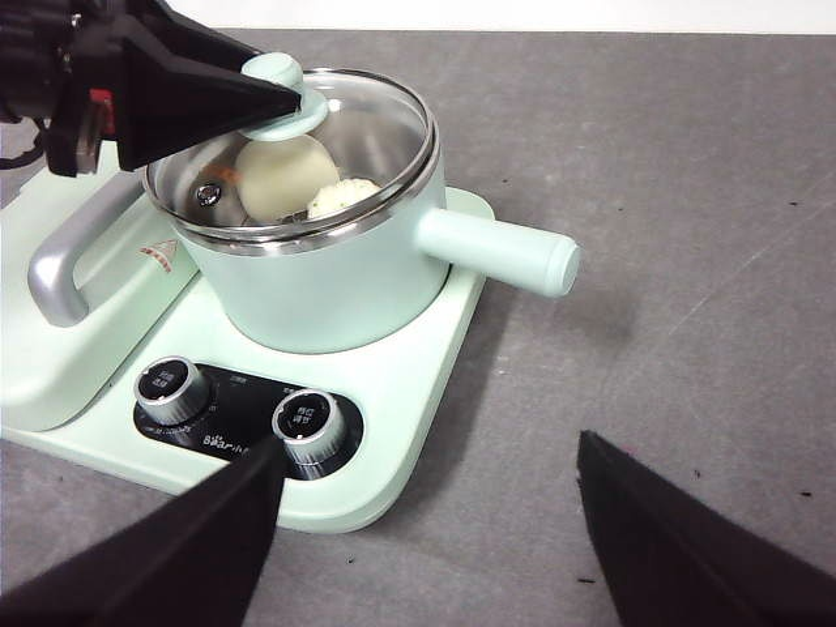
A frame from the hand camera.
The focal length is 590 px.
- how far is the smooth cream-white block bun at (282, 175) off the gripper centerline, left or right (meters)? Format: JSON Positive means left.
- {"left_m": 0.089}
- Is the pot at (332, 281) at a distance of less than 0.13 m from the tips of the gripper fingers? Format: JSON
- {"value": false}
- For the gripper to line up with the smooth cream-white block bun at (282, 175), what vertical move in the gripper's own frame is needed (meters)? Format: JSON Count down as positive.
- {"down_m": -0.019}
